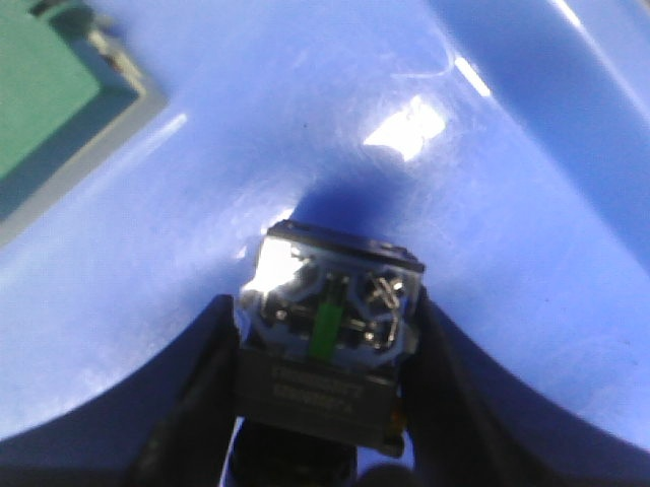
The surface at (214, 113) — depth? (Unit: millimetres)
Roughly 136 millimeters from the viewpoint.
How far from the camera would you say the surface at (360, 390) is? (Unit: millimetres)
The camera is 100 millimeters from the surface at (360, 390).
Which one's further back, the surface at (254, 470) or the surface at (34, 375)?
The surface at (34, 375) sits farther back.
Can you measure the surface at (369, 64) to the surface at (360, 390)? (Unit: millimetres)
Somewhere around 82 millimeters.
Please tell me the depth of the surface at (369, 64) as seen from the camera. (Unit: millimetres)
It's about 132 millimeters away.
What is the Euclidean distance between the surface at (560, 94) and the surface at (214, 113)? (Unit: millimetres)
I get 87 millimeters.
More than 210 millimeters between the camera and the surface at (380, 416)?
Nope
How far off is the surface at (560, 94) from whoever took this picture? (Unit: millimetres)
117 millimeters.
